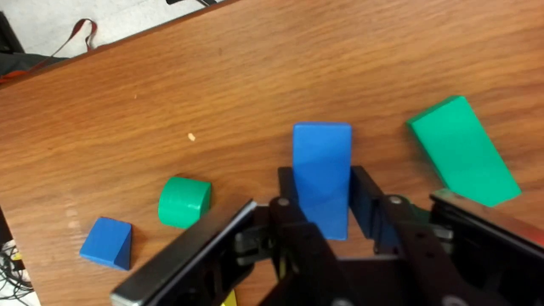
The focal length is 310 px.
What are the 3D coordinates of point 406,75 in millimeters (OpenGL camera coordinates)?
(77, 44, -177)

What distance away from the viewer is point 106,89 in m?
0.22

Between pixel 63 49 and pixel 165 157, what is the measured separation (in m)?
1.17

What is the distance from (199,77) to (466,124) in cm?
15.6

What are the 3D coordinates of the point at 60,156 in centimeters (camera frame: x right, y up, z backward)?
(-16.1, -0.2, -23.9)

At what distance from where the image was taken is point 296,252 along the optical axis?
0.09m

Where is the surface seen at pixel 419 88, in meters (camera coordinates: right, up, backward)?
(0.084, 0.037, -0.177)

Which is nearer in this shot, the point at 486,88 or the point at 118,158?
the point at 486,88

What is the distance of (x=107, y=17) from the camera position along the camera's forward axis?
104.4 centimetres

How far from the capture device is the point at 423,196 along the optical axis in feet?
0.62

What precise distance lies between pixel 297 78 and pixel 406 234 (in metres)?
0.12

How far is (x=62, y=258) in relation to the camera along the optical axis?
0.860 ft

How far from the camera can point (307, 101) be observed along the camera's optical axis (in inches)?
7.54

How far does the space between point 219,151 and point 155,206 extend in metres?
0.07

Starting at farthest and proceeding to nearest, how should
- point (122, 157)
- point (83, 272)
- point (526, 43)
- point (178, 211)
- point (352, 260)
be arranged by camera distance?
1. point (83, 272)
2. point (122, 157)
3. point (178, 211)
4. point (526, 43)
5. point (352, 260)

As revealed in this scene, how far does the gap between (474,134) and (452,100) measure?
20 millimetres

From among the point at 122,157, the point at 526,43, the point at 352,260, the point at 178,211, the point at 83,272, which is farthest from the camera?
the point at 83,272

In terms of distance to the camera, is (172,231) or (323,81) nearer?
(323,81)

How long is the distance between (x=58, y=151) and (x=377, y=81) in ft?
0.77

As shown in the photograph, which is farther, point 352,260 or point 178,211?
point 178,211

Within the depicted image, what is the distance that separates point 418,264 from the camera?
0.08 m

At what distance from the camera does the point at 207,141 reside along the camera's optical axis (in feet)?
0.69

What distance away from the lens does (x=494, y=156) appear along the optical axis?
0.519 feet
